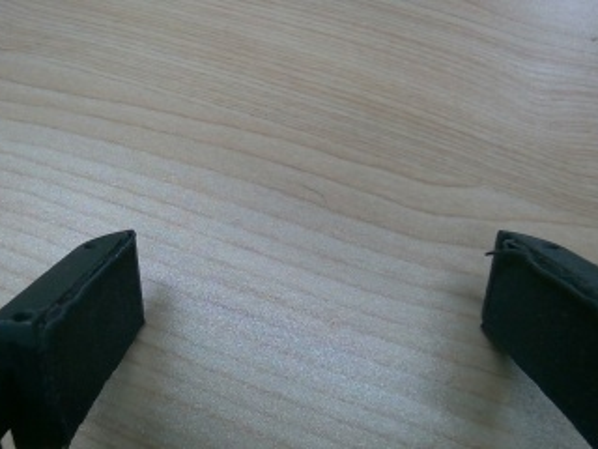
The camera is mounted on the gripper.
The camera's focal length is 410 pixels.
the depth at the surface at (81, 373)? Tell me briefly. Maybe 6.3 centimetres.
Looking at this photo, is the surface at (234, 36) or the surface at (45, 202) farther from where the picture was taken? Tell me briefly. The surface at (234, 36) lies farther out.
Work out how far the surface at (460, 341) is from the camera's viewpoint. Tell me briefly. The camera is 9.9 centimetres from the surface at (460, 341).
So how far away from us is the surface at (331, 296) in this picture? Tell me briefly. 10.3 centimetres from the camera.
